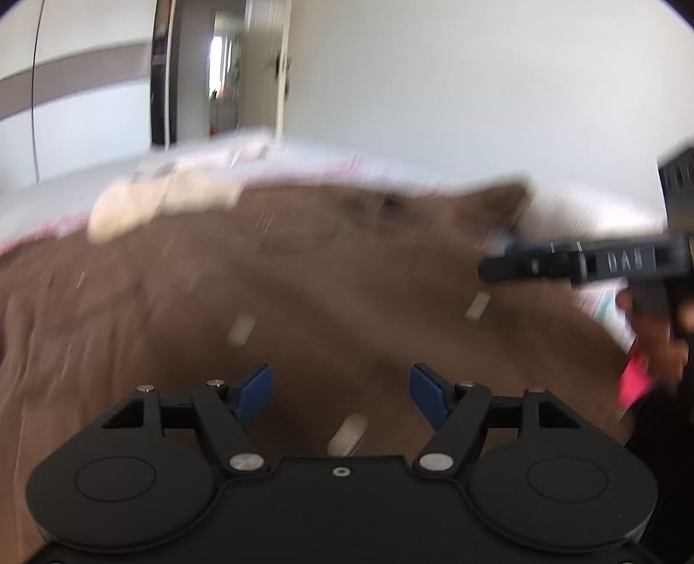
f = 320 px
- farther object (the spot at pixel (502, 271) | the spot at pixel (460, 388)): the spot at pixel (502, 271)
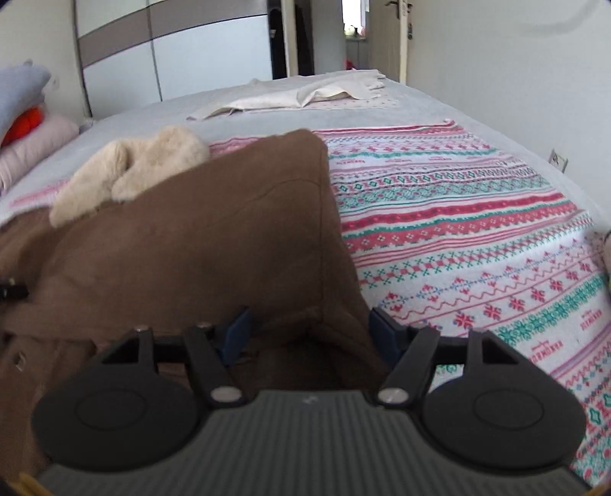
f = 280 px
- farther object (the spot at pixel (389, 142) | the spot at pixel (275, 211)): the spot at pixel (389, 142)
